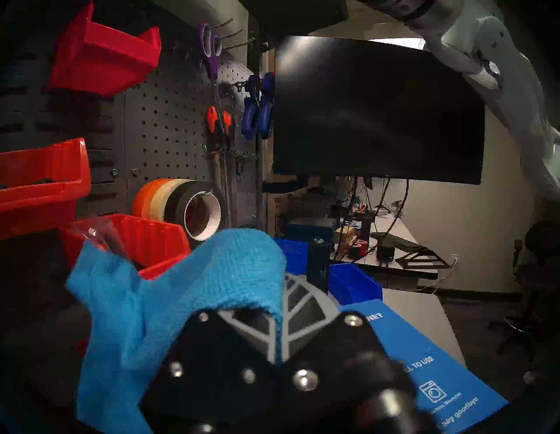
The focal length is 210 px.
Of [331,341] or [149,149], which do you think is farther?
[149,149]

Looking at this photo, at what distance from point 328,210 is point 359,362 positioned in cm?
131.0

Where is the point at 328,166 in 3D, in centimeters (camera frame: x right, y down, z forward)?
(12.8, -13.4, 54.9)

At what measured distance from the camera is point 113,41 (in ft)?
0.524

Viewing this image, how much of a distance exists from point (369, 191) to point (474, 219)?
118.4 cm

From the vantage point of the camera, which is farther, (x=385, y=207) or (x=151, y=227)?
(x=385, y=207)

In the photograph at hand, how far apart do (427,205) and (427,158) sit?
1.939 m

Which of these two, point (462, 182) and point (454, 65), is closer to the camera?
point (454, 65)

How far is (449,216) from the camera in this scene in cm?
202.8

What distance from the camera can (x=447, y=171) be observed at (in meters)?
0.533

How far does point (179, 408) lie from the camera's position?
4.5 cm

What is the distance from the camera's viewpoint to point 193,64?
16.83 inches

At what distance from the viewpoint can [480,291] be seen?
1.997 m

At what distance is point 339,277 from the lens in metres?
0.747

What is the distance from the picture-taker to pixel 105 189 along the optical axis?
298 mm

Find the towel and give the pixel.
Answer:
[182,287]

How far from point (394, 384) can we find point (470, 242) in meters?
2.813

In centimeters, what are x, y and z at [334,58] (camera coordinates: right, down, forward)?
(13.8, -40.0, 48.4)
